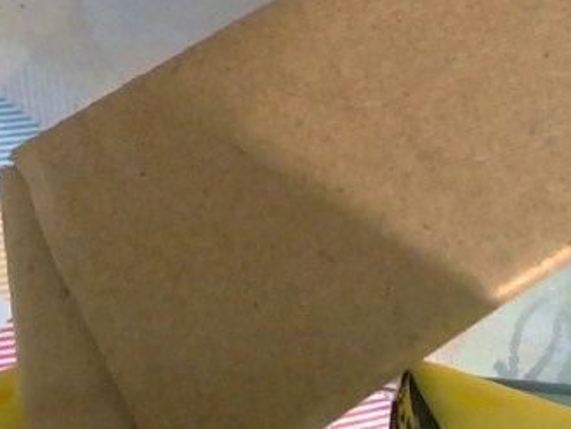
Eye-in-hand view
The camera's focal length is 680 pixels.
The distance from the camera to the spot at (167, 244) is 81 millimeters.
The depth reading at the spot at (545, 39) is 92 millimeters.
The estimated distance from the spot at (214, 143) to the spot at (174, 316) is 24 millimeters.
